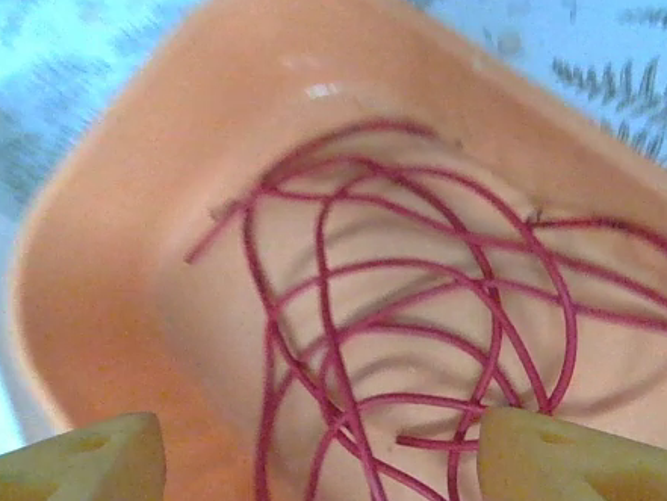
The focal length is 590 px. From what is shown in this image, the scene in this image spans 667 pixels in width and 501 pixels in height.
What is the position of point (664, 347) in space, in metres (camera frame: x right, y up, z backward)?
(0.102, -0.030, -0.187)

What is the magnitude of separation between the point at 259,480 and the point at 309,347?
1.93 inches

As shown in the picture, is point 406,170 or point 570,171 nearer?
point 570,171

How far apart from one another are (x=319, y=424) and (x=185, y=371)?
5.8 centimetres

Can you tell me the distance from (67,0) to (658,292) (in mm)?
303

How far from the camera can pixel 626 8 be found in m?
0.211

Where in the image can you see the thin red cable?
[460, 353]

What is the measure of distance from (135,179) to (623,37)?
184 millimetres

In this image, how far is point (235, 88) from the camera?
0.712 ft

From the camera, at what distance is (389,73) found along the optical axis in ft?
0.696

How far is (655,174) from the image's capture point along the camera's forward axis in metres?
0.138

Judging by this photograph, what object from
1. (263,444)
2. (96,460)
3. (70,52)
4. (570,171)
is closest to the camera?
(96,460)

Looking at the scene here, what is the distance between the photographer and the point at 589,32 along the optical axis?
0.213 metres

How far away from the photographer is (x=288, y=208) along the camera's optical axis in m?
0.235

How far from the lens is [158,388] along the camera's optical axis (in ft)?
0.725

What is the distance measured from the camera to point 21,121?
29.3 cm

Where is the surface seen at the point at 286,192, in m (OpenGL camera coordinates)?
(-0.019, 0.023, -0.232)

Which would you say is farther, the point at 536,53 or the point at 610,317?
the point at 536,53
